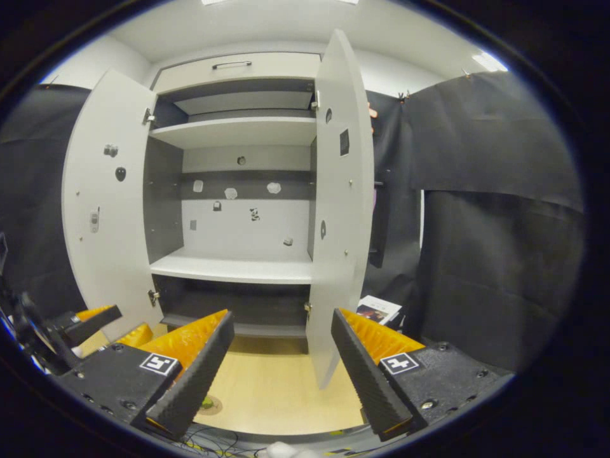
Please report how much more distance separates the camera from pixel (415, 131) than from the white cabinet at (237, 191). Depth-wise, pixel (415, 131) exceeds the white cabinet at (237, 191) by 23.9 cm.
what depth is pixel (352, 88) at Measured from the camera, pixel (352, 88) is 20.0 cm away.
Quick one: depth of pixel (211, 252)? Seen from the camera, pixel (211, 252) lies at a depth of 69.8 cm.
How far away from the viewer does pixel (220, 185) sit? The distance from the camera to pixel (220, 185) is 70.9 cm.
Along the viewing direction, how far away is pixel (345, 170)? From where the picture was taken, pixel (345, 170) is about 27.2 cm away.
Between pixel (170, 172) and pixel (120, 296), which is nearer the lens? In the depth comparison of pixel (120, 296) and pixel (170, 172), the closer one is pixel (120, 296).
